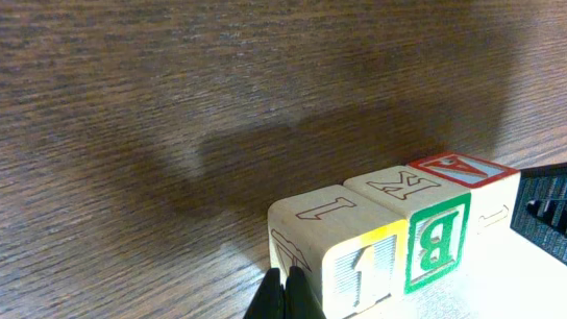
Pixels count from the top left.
I'd like the distance from the camera to the surface at (x=413, y=83).
Answer:
Along the camera's viewing axis, the surface at (x=413, y=83) is 125 millimeters out.
How far is the surface at (x=436, y=307) from where the picture was taken?
Answer:
The estimated depth of the surface at (x=436, y=307) from the camera is 179 millimeters.
If I drew a straight line from the surface at (x=413, y=83) to the surface at (x=419, y=27), how long would it be?
Answer:
From the surface at (x=413, y=83) to the surface at (x=419, y=27) it is 20 millimeters.
Let me check the distance from the surface at (x=299, y=149) to the surface at (x=545, y=254).
Answer:
Between the surface at (x=299, y=149) and the surface at (x=545, y=254), the distance is 234 millimeters.
